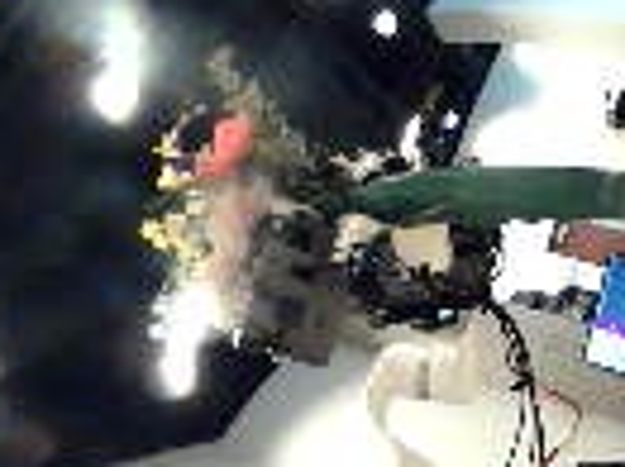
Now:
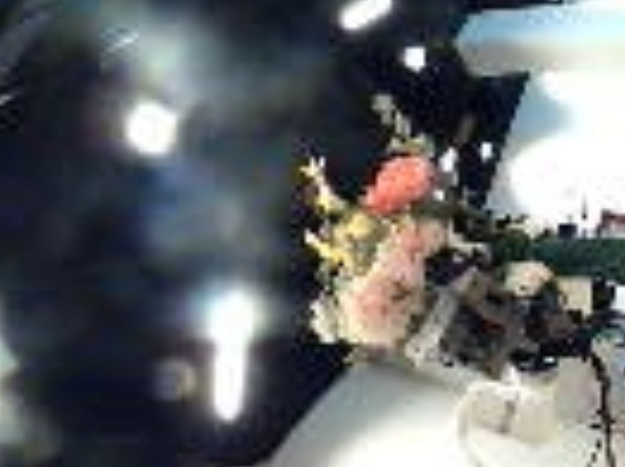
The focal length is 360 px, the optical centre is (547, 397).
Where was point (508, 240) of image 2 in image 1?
moved
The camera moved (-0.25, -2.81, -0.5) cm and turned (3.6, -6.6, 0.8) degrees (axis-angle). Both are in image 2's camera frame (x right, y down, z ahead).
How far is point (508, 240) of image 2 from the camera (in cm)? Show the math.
Match in image 1: it moved, so can't triangulate
Depth ≈ 32.4 cm
